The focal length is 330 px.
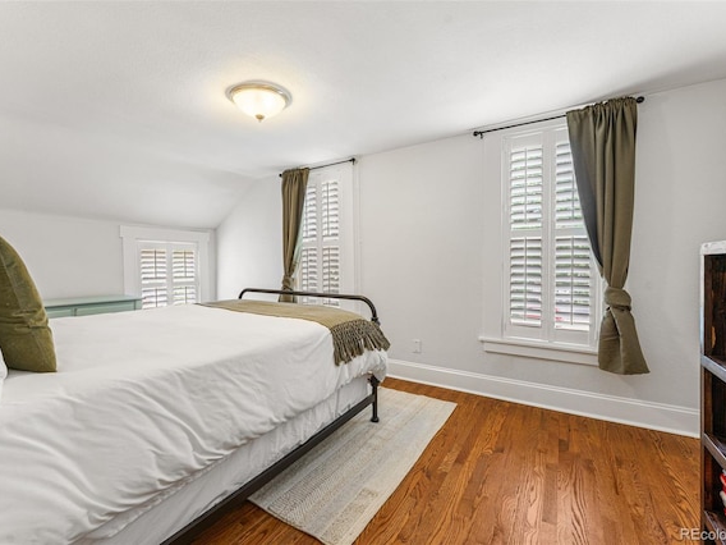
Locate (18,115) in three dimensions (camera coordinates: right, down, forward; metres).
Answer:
(-2.63, -1.19, 2.46)

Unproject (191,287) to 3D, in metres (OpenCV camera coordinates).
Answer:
(-2.55, 0.22, 4.85)

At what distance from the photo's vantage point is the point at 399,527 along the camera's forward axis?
1.48m

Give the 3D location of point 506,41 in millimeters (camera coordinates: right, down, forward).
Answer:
(766, -1233, 1798)

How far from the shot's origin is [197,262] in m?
4.92

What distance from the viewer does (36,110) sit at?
2.40 metres

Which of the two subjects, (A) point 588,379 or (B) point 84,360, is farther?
(A) point 588,379

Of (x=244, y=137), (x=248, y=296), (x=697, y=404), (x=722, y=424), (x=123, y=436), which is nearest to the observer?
(x=123, y=436)

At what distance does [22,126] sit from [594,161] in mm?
4431

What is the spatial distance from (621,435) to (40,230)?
548 cm

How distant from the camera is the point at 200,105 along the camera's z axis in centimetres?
244

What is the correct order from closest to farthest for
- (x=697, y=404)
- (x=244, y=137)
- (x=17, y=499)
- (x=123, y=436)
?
(x=17, y=499), (x=123, y=436), (x=697, y=404), (x=244, y=137)

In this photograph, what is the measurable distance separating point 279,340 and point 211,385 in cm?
41

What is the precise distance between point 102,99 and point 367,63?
1883 mm

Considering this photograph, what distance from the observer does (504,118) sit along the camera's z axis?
108 inches

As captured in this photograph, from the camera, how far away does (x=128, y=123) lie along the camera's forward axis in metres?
2.70

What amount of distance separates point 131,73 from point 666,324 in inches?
153

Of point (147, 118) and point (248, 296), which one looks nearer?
point (147, 118)

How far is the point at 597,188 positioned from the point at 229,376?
266cm

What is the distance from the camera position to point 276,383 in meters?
1.53

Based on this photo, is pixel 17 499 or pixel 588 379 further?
pixel 588 379

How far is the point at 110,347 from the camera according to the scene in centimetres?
142

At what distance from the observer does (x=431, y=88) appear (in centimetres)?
227
